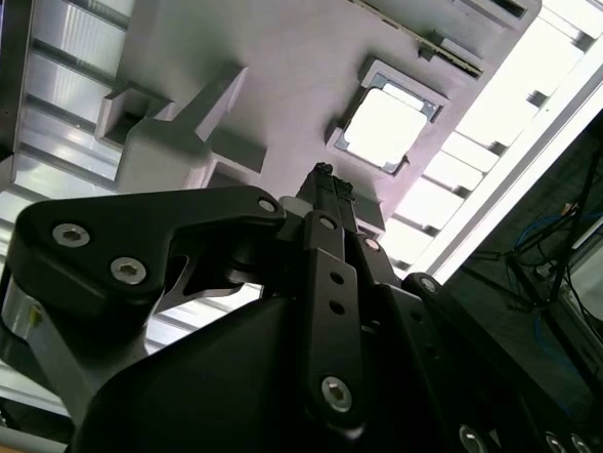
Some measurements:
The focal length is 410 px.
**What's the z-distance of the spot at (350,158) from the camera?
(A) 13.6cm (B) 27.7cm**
B

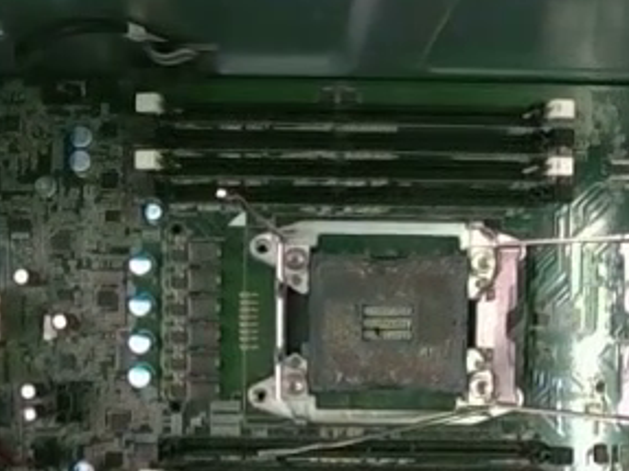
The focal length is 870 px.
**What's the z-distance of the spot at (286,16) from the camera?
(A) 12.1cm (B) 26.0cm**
B

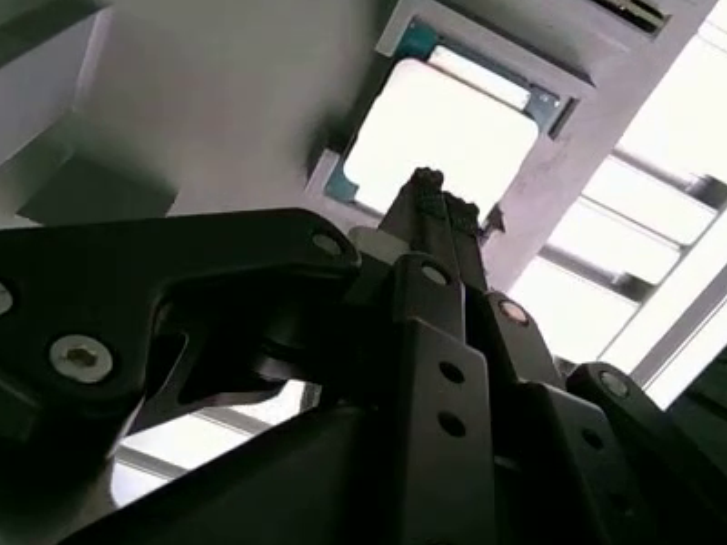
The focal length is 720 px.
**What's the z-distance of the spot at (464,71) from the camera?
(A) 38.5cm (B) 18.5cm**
B

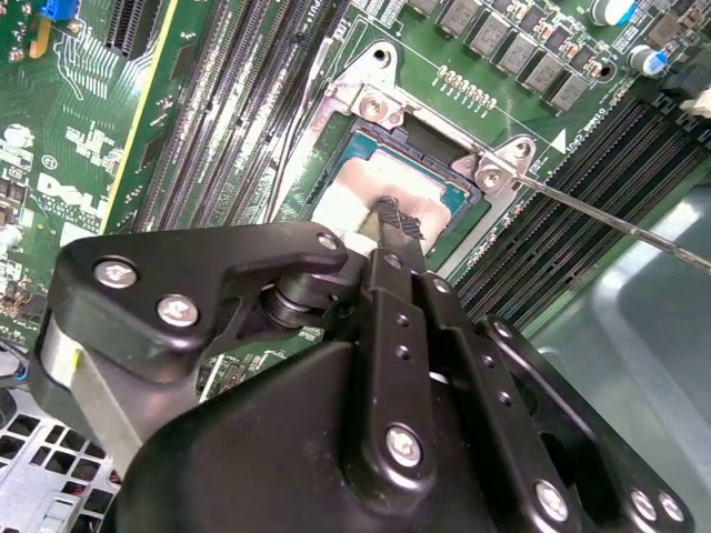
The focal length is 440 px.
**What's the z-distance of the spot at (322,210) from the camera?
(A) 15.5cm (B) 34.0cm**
A

